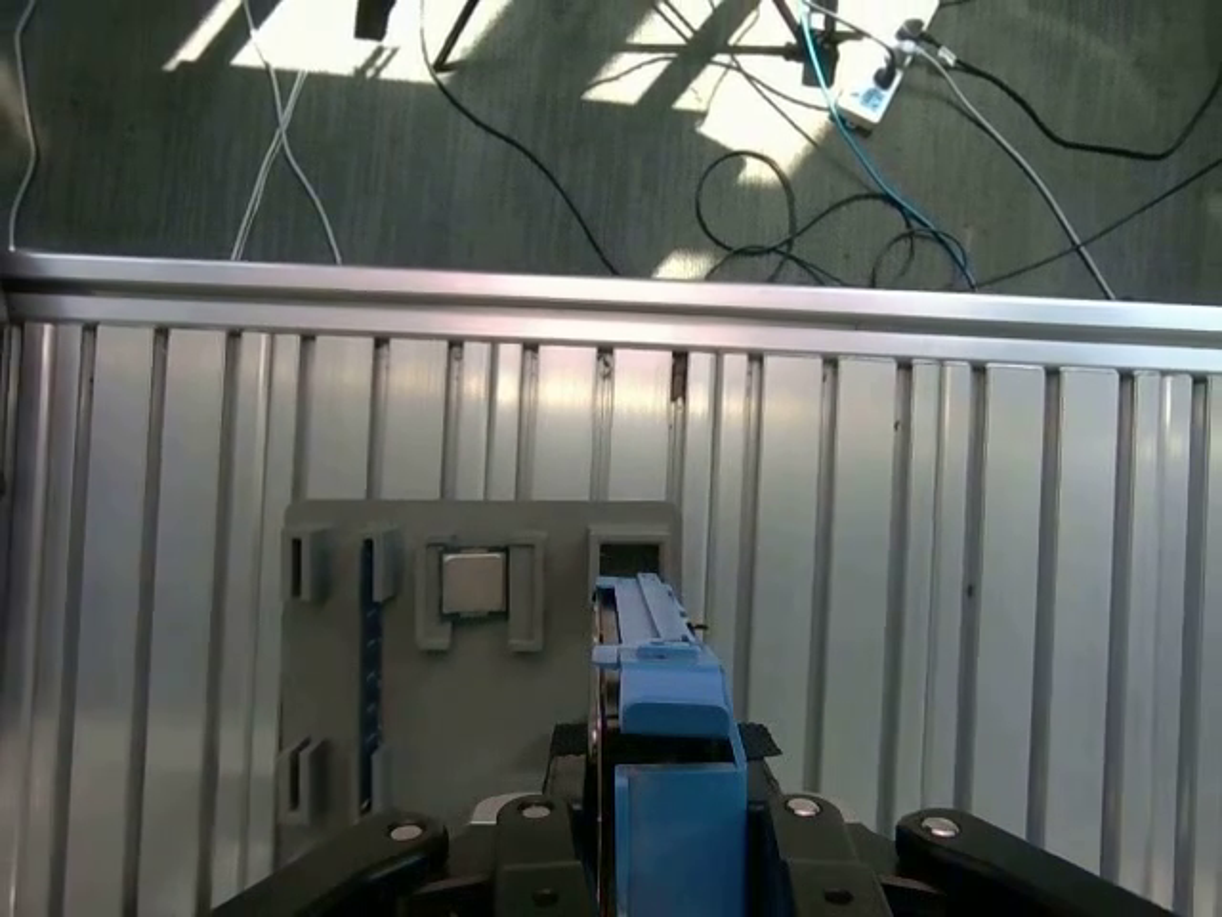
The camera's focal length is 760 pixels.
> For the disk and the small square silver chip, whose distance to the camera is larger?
small square silver chip
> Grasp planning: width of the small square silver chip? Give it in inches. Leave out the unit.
1.3
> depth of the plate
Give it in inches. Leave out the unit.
15.4
